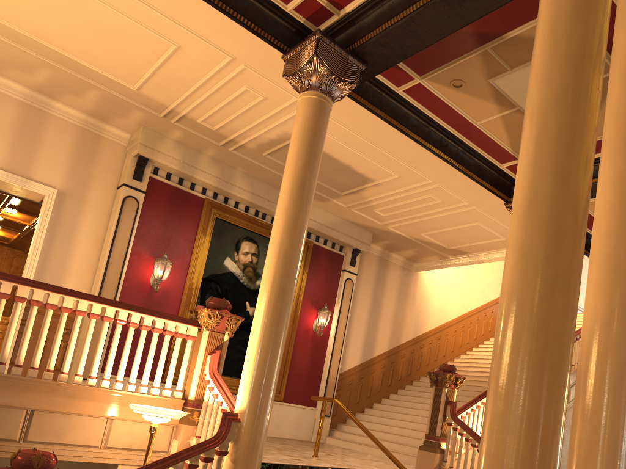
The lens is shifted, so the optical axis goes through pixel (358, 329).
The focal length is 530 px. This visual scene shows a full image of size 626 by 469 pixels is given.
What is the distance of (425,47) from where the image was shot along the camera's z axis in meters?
5.26

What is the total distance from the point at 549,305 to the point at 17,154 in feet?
28.8

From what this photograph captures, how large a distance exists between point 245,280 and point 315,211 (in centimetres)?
208

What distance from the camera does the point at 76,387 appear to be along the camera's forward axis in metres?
5.14

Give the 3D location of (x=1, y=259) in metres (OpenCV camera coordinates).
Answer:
(-8.32, -1.64, 12.48)

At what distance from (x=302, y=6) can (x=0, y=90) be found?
545 centimetres

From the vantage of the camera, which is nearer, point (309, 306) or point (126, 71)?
point (126, 71)

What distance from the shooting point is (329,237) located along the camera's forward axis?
11.6 meters

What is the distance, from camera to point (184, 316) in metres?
9.52

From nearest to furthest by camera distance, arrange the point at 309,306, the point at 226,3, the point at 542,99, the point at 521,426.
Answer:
the point at 521,426
the point at 542,99
the point at 226,3
the point at 309,306

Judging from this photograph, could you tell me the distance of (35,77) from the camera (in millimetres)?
7816

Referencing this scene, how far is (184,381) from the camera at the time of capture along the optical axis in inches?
238

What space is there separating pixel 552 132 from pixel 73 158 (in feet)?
27.8

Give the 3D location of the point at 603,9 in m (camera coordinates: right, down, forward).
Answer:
(1.18, -1.55, 2.57)

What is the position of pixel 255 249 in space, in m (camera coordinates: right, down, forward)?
(-1.99, -1.58, 10.52)

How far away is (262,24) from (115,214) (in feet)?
15.0

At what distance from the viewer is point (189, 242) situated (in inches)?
380

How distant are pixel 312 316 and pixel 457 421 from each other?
4286 mm

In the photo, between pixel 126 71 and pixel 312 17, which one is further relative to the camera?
pixel 126 71

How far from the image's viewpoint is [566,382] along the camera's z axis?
2.31 m

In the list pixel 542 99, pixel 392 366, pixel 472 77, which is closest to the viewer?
pixel 542 99

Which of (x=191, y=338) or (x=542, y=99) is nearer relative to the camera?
(x=542, y=99)

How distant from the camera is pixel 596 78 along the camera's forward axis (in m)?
2.52
